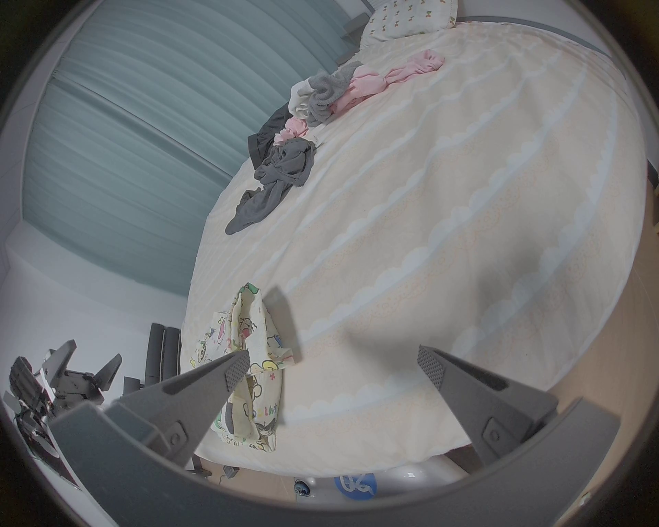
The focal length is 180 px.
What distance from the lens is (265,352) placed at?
0.15 meters

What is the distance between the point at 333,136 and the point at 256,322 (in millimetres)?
372

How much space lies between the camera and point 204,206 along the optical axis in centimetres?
136.5

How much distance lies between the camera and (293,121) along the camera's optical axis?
0.45 m

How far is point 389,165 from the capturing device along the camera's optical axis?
0.20 meters

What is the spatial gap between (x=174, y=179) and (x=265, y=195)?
1469mm

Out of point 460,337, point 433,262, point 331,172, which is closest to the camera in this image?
point 460,337

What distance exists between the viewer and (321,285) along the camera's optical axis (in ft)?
0.65

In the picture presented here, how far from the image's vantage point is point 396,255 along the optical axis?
0.500ft

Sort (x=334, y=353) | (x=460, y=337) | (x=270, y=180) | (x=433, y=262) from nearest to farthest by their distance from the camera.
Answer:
(x=460, y=337) → (x=433, y=262) → (x=334, y=353) → (x=270, y=180)

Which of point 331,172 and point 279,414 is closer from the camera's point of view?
point 279,414

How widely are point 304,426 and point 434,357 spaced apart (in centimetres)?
16.2

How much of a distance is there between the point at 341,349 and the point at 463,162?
0.22 meters

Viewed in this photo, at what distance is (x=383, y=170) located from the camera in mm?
202

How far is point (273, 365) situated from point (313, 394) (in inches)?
1.99

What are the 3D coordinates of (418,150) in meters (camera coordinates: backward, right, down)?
(-0.176, 0.107, -0.135)

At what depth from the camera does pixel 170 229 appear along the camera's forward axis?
1342 mm

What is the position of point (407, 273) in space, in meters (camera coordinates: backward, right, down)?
(-0.140, 0.065, 0.008)

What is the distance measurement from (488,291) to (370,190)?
0.16 m

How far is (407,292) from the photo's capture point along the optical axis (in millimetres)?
134

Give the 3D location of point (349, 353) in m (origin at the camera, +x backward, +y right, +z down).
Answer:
(-0.146, 0.019, 0.079)

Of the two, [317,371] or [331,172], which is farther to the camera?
[331,172]

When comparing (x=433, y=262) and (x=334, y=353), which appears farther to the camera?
(x=334, y=353)
